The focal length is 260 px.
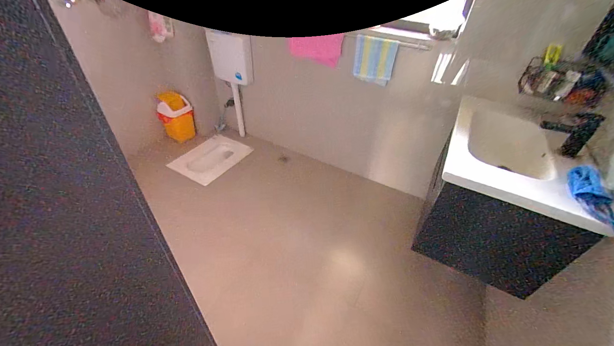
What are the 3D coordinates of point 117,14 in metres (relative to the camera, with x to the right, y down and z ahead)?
(-1.224, -1.028, 1.700)

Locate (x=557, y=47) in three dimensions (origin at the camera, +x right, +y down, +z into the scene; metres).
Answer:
(1.053, -0.527, 1.105)

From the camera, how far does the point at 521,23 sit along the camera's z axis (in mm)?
1261

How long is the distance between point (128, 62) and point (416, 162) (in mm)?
2131

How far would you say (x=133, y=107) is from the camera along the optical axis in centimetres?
200.1

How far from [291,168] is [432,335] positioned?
1.372m

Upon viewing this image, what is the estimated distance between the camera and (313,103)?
6.717 ft

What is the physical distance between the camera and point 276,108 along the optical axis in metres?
2.159

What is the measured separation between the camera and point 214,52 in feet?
6.619

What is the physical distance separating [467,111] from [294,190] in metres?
1.204

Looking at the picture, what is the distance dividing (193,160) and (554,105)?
89.58 inches

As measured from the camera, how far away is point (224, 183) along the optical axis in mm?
1960

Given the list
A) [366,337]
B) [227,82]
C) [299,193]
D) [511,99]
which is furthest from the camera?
[227,82]

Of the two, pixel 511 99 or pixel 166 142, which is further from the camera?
pixel 166 142

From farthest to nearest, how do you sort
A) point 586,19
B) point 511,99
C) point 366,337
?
point 366,337 > point 511,99 > point 586,19

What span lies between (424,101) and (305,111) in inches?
34.94

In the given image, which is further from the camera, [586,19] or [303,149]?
[303,149]

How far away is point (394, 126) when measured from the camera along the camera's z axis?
1817 mm

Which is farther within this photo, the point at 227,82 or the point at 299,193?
the point at 227,82

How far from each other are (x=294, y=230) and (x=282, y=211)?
0.533ft

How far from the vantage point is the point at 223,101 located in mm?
2290

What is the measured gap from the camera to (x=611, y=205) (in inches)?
28.94

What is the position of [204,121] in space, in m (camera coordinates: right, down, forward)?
(-0.911, -0.456, 2.327)
